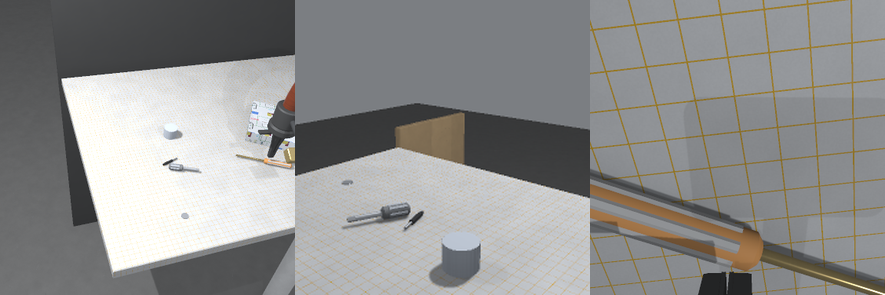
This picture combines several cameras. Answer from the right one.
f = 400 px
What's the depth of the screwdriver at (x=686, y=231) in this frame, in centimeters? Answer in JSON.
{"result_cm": 14.3}
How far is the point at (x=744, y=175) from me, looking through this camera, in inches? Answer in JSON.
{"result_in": 5.9}
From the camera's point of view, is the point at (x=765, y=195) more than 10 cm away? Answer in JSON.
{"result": true}
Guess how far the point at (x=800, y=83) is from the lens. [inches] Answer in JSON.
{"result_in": 5.2}
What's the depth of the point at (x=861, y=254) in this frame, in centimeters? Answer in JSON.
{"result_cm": 16.5}
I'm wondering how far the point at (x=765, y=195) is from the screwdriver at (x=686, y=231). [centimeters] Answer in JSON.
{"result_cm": 3.3}
